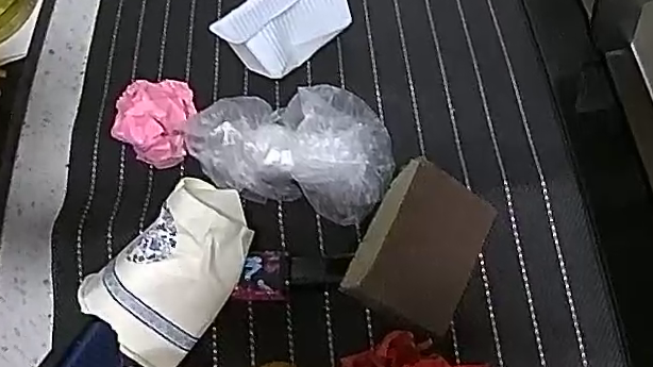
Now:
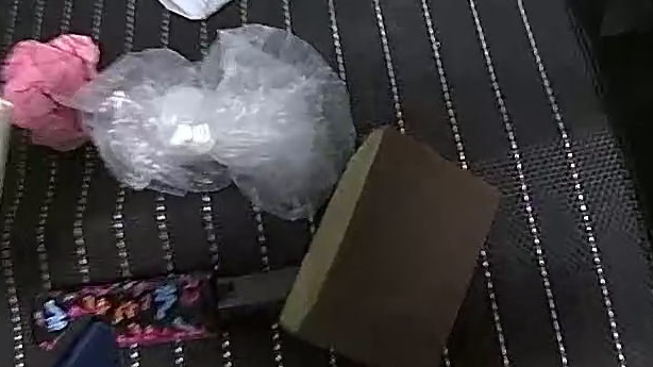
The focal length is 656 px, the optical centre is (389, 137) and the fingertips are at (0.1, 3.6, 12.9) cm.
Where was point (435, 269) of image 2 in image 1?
[449, 256]
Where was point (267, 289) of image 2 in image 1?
[322, 272]
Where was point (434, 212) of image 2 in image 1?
[449, 221]
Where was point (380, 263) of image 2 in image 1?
[413, 246]
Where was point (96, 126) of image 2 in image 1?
[204, 147]
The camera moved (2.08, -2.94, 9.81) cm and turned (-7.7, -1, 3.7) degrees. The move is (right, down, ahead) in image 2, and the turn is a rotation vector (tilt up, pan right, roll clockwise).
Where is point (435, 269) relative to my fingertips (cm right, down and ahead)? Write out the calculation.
Match in image 1: (449, 256)
Lens distortion: small
Without the rotation = (449, 256) rotated by (7.7, 1, -3.7) degrees = (464, 162)
Shift in y = 162 - 269 = -107 px
Pixels from centre = 162 - 137 = 25 px
Depth = (focal length * move down - pixels from centre * move ahead) / shift = (656 * (-2.94) - 25 * 9.81) / (-107) = (-1928.64 - 245.25) / (-107) = -2173.89 / (-107) = 20.3 cm
Right of the camera = (x - centre x) * depth / focal length = (435 - 389) * 20.3 / 656 = 1.4 cm
Down from the camera = (y - centre y) * depth / focal length = (269 - 137) * 20.3 / 656 = 4.1 cm
From the fingertips = (right, down, depth) - fingertips = (1.4, 4.1, 20.3) - (0.1, 3.6, 12.9) = (1.3, 0.5, 7.4) cm
Between the fingers? no
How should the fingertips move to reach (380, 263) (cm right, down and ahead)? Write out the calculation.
Match in image 1: (413, 246)
Lens distortion: small
Without the rotation = (413, 246) rotated by (7.7, 1, -3.7) degrees = (428, 155)
Shift in y = 155 - 263 = -108 px
Pixels from centre = 155 - 137 = 18 px
Depth = (focal length * move down - pixels from centre * move ahead) / shift = (656 * (-2.94) - 18 * 9.81) / (-108) = (-1928.64 - 176.58) / (-108) = -2105.22 / (-108) = 19.5 cm
Right of the camera = (x - centre x) * depth / focal length = (380 - 389) * 19.5 / 656 = -0.3 cm
Down from the camera = (y - centre y) * depth / focal length = (263 - 137) * 19.5 / 656 = 3.7 cm
From the fingertips = (right, down, depth) - fingertips = (-0.3, 3.7, 19.5) - (0.1, 3.6, 12.9) = (-0.4, 0.1, 6.6) cm
Between the fingers? no
